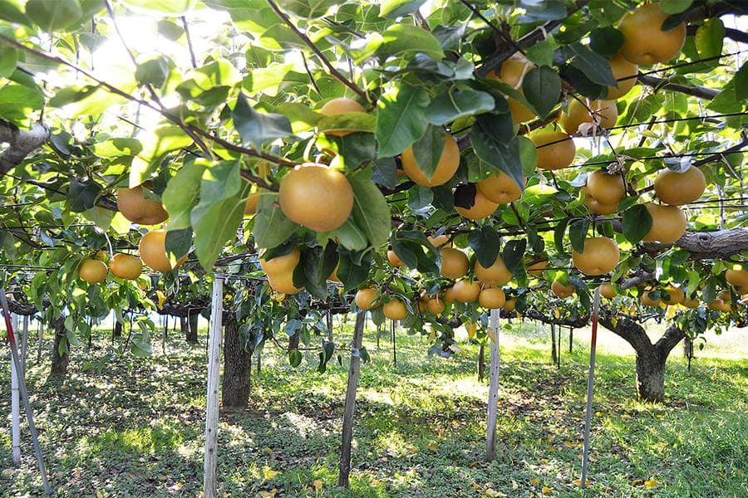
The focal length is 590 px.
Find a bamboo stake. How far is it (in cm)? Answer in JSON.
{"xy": [589, 387], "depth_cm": 447.9}
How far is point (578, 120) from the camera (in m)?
1.341
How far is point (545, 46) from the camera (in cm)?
109.6
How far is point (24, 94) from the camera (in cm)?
123.0
